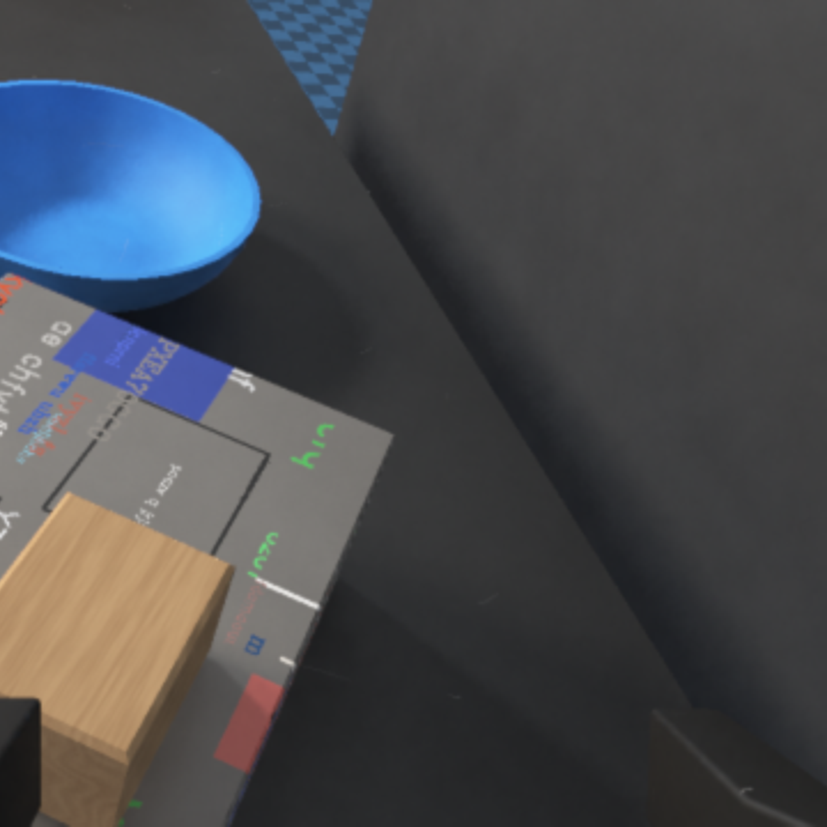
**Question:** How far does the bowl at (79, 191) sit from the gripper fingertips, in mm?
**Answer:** The Euclidean distance from the gripper fingertips to the bowl at (79, 191) is 409 mm.

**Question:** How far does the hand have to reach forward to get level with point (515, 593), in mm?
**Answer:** Along the tool axis, point (515, 593) sits beyond the tool tip by 253 mm.

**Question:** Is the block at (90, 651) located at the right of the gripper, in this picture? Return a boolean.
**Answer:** False

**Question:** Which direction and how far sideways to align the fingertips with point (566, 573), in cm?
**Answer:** The lateral offset of point (566, 573) from the gripper fingertips is 9.8 cm to the right.

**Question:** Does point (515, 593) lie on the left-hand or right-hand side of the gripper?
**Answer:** To line up with point (515, 593), the gripper must shift right.

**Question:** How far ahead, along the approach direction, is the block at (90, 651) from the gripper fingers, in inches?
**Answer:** Along where the gripper points, the separation between its tips and the block at (90, 651) is 3.0 in.

